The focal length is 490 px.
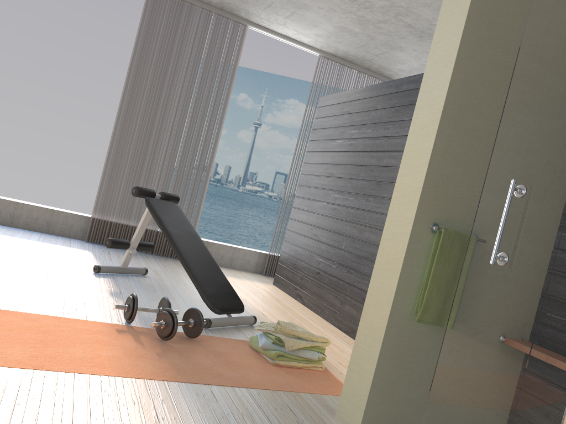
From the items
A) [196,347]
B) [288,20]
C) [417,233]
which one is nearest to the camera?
[417,233]

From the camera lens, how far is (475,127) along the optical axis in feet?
7.19

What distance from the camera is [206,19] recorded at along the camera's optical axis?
209 inches

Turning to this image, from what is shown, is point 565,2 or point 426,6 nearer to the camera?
point 565,2

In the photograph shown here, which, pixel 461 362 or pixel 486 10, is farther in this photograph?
pixel 486 10

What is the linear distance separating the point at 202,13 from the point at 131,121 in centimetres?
141

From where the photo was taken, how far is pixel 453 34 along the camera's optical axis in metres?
2.16

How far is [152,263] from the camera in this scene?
4.89 m

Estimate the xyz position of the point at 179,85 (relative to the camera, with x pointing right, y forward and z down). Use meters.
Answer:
(-1.12, 5.28, -1.37)

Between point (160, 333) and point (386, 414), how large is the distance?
1.26m

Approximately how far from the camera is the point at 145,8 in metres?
5.05

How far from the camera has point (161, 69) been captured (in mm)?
5204

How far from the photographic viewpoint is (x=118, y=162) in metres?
5.11

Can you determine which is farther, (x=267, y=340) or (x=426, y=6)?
(x=426, y=6)

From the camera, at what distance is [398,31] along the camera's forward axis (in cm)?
469

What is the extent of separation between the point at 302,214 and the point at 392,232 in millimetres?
2946

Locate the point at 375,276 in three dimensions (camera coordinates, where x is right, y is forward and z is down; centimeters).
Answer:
(43, 227, 30)

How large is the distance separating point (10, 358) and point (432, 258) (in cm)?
182

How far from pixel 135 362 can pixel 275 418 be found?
71cm

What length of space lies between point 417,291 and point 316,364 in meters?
0.94

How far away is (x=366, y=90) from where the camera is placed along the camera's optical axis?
14.8 feet

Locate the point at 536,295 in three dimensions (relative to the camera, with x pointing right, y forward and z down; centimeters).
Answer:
(80, 154, 26)

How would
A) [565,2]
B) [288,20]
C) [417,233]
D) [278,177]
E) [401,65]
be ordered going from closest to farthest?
[565,2] < [417,233] < [288,20] < [401,65] < [278,177]
